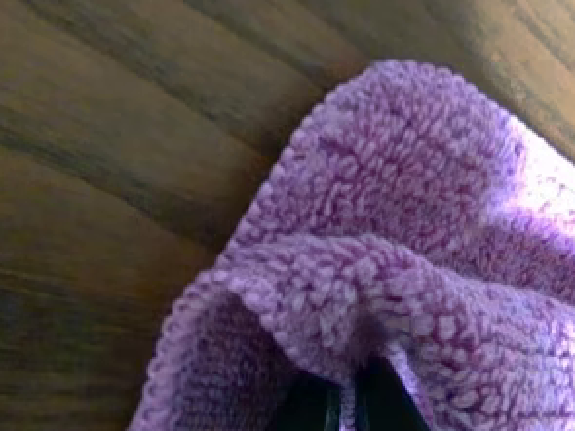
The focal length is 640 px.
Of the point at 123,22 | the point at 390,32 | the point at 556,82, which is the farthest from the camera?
the point at 556,82

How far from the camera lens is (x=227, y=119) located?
85 millimetres

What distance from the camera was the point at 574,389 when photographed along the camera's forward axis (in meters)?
0.115

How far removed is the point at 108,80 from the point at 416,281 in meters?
0.049

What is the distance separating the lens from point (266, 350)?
9.4 centimetres

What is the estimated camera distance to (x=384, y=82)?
3.74 inches

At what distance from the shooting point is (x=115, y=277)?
8.2 cm

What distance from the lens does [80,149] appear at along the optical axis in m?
0.075

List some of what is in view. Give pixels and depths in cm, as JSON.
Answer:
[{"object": "cloth", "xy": [498, 299], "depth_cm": 10.6}]

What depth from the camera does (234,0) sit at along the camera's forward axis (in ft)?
0.264

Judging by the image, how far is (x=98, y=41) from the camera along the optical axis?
0.073 m

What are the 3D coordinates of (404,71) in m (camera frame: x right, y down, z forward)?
(0.018, -0.023, 0.097)

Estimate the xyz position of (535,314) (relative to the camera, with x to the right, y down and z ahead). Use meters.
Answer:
(0.044, 0.018, 0.111)

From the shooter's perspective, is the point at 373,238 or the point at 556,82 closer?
the point at 373,238

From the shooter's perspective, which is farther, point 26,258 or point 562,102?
point 562,102

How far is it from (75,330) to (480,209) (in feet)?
0.237

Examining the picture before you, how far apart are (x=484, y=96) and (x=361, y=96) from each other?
0.092 feet
